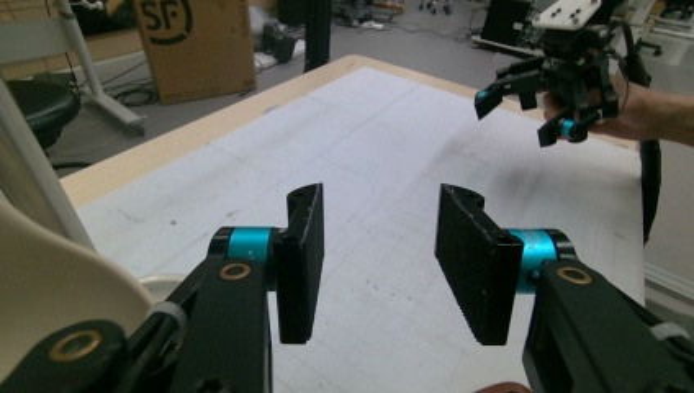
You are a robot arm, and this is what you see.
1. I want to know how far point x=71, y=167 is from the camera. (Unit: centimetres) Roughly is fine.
It's roughly 119 cm from the lens.
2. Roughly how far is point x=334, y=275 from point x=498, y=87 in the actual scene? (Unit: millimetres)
Straight line: 334 mm.
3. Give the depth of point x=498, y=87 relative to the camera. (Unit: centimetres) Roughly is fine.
47 cm from the camera.
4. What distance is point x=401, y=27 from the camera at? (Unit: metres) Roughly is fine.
Around 3.51 m.
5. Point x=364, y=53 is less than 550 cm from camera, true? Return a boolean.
True
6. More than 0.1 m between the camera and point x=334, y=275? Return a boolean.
True
